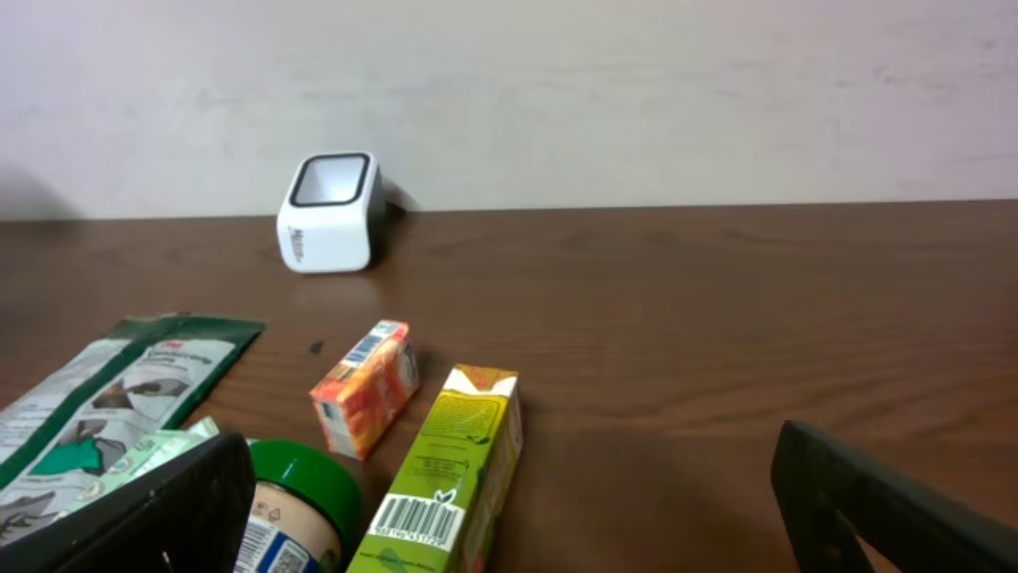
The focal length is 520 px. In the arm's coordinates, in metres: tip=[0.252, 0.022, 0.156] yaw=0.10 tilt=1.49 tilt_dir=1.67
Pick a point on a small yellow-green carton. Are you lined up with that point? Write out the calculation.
Small yellow-green carton: at (433, 524)
Going straight down, the gripper lands: below the picture
Gap right in the picture ≈ -0.037 m
Gap up in the picture ≈ 0.066 m
Picture right, in the arm's axes = (cos(yaw), sin(yaw)) = (cos(0.10), sin(0.10)) = (0.995, 0.100)
Picture up, in the arm's axes = (-sin(yaw), cos(yaw)) = (-0.100, 0.995)
Move = gap right × picture right + gap up × picture up = -0.037 × (0.995, 0.100) + 0.066 × (-0.100, 0.995) = (-0.043, 0.062) m
Target = tip + move = (0.252, 0.022) + (-0.043, 0.062) = (0.209, 0.084) m
Length of the move = √((-0.043)² + 0.062²) = 0.075 m
Lined up (within 0.02 m)? 0.075 ≥ 0.02, so no
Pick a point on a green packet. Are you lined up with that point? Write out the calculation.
Green packet: at (129, 389)
Going straight down, the gripper lands: below the picture
Gap right in the picture ≈ -0.269 m
Gap up in the picture ≈ 0.204 m
Picture right, in the arm's axes = (cos(yaw), sin(yaw)) = (cos(0.10), sin(0.10)) = (0.995, 0.100)
Picture up, in the arm's axes = (-sin(yaw), cos(yaw)) = (-0.100, 0.995)
Move = gap right × picture right + gap up × picture up = -0.269 × (0.995, 0.100) + 0.204 × (-0.100, 0.995) = (-0.288, 0.176) m
Target = tip + move = (0.252, 0.022) + (-0.288, 0.176) = (-0.036, 0.198) m
Length of the move = √((-0.288)² + 0.176²) = 0.338 m
Lined up (within 0.02 m)? 0.338 ≥ 0.02, so no
